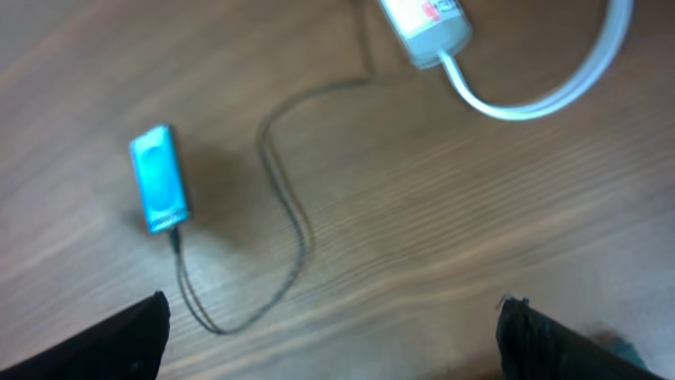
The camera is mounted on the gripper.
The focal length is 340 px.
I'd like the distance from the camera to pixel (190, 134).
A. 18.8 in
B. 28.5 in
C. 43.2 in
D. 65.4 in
A
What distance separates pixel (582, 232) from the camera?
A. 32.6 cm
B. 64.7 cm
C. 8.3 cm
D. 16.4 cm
A
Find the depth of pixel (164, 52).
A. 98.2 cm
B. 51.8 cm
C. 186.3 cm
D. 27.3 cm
B
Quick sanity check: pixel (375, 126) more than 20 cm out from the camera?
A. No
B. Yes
B
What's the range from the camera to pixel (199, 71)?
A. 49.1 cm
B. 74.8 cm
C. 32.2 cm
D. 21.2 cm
A
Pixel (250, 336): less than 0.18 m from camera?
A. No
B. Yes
A
